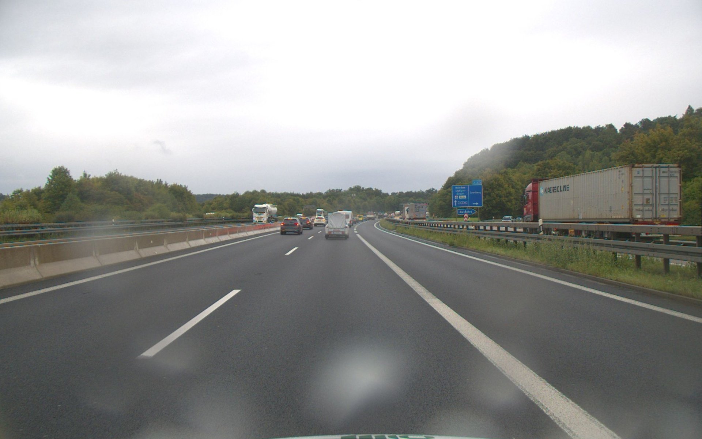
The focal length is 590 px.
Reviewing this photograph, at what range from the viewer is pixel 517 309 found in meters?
10.1

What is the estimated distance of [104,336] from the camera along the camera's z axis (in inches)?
307

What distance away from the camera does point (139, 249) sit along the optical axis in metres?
21.0

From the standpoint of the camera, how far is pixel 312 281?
14.2 m

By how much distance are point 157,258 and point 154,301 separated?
11998 mm

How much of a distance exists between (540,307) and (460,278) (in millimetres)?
5020

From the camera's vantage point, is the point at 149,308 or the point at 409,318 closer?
the point at 409,318

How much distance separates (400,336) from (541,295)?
515 cm

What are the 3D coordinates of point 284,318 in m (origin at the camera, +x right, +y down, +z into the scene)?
(-1.11, 1.49, 9.04)

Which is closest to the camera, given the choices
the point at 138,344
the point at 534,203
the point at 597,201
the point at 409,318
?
the point at 138,344

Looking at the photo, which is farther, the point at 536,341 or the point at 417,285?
the point at 417,285

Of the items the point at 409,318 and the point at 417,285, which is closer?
the point at 409,318

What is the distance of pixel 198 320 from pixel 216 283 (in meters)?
5.00

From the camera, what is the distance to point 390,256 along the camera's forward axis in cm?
2417

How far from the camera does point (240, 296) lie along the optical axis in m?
11.5

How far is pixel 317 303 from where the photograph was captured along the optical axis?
1070cm

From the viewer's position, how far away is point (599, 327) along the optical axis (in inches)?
331

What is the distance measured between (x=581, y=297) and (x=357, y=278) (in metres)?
5.46

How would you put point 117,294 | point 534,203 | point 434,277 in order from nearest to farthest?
1. point 117,294
2. point 434,277
3. point 534,203

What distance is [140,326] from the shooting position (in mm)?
8255

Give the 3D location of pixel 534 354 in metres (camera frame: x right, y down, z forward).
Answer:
(2.03, 1.50, 6.73)

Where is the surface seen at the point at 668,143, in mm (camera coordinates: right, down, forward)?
(27346, -6040, 51743)

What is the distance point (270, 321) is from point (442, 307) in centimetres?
319
